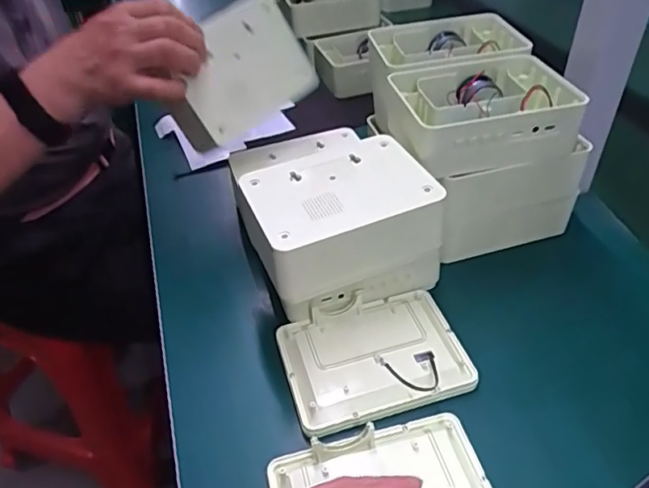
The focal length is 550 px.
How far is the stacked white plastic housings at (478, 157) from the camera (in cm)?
50.5
